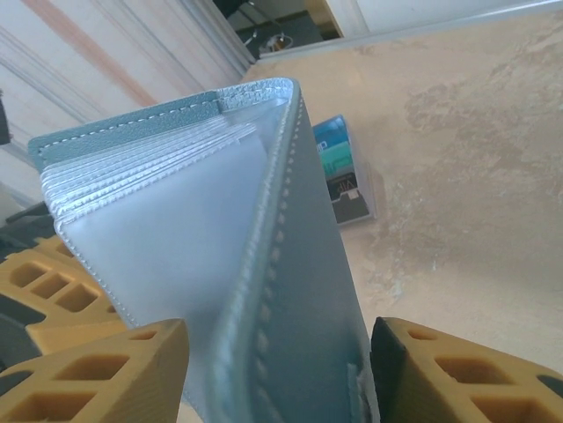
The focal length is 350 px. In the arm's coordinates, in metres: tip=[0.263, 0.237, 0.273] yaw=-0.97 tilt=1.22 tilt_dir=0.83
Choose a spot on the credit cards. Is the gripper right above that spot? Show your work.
Credit cards: pixel (338, 163)
Going straight down, the gripper lands: below the image
Error right in the image ~ -0.047 m
Error up in the image ~ 0.280 m
Image right, in the arm's axes = (cos(yaw), sin(yaw)) = (cos(-0.97), sin(-0.97)) = (0.565, -0.825)
Image up, in the arm's axes = (-sin(yaw), cos(yaw)) = (0.825, 0.565)
Move = error right * image right + error up * image up = -0.047 * (0.565, -0.825) + 0.280 * (0.825, 0.565) = (0.204, 0.197) m
New position = tip + move = (0.263, 0.237) + (0.204, 0.197) = (0.467, 0.434) m
Distance to move = sqrt(0.204**2 + 0.197**2) = 0.284 m
Lined up (within 0.02 m)? 0.284 >= 0.02, so no
